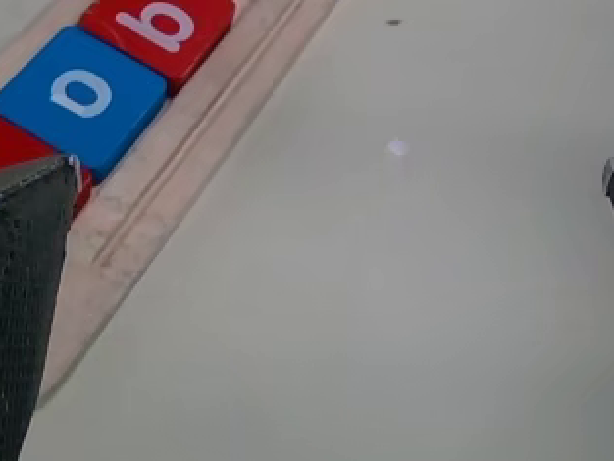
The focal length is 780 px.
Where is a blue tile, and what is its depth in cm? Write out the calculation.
Pixel: (83, 97)
Edge pixels: (29, 62), (137, 133)
Size in pixels = √((137 − 29)² + (133 − 62)²) = 129 px
True size ≈ 3.1 cm
Distance = focal length × true size ÷ size in pixels = 780 × 3.1 ÷ 129 = 18.7 cm
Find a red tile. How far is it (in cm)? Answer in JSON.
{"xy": [161, 16], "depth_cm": 19.7}
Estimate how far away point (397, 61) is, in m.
0.215
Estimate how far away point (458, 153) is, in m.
0.203
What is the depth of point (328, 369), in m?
0.166
